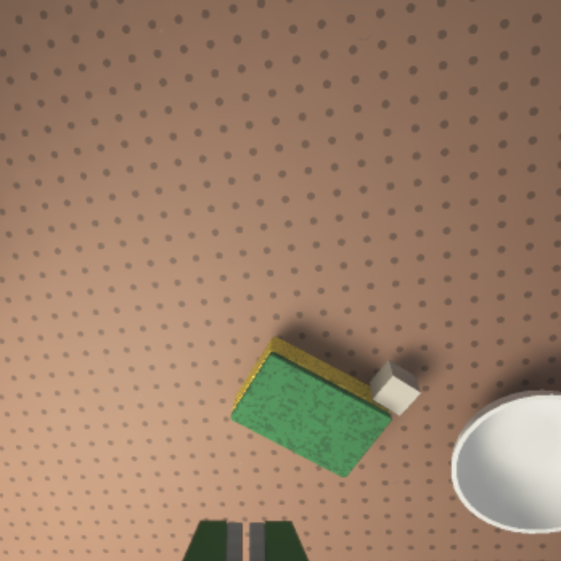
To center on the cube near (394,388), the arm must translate right.
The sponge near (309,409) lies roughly 11.2 inches from the fingertips.
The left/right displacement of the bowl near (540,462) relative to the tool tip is 8.0 inches right.
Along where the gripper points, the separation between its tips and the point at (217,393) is 11.6 inches.
